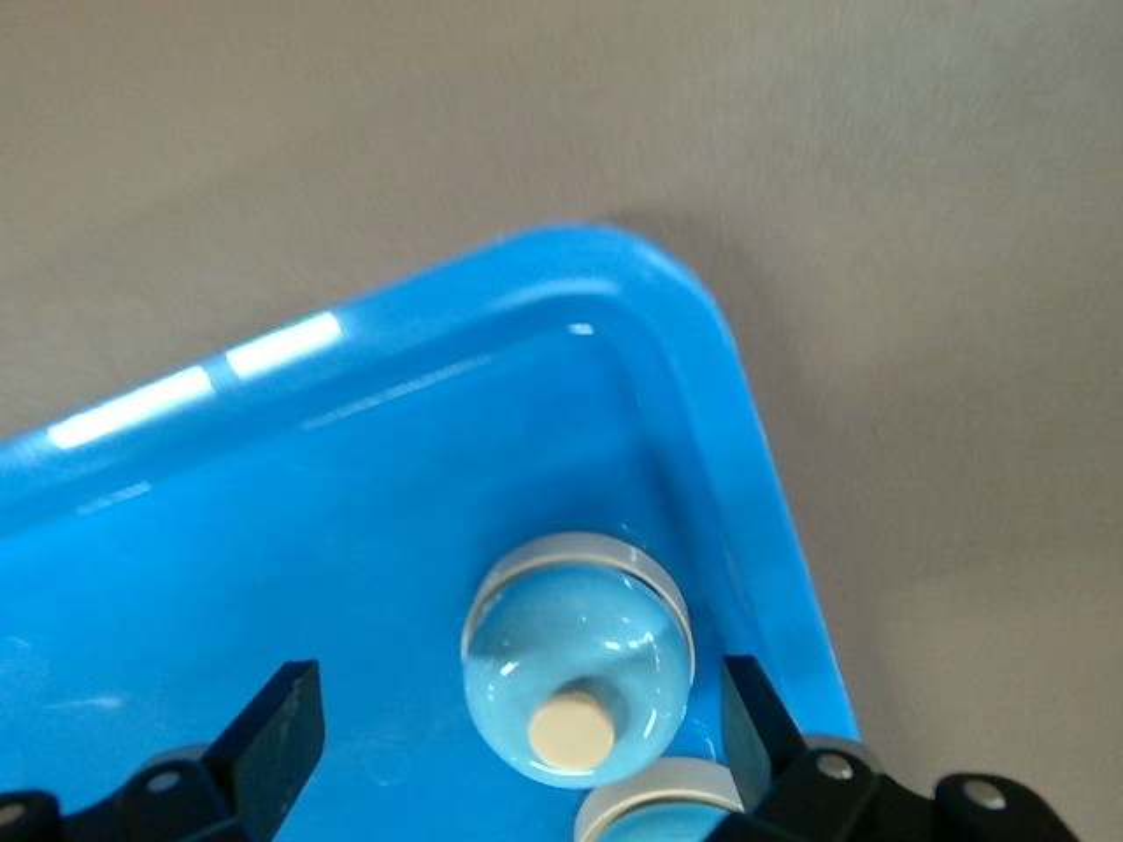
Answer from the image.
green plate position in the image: Not in this picture
blue bell (x, y): (578, 674)
tray visible: Yes
